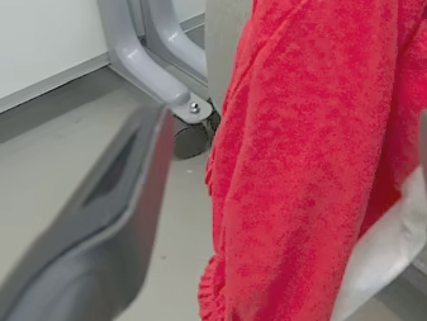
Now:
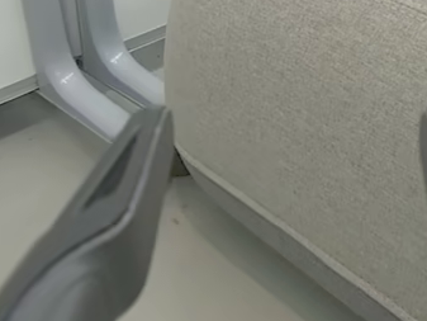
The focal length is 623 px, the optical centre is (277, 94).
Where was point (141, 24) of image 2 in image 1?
[191, 9]
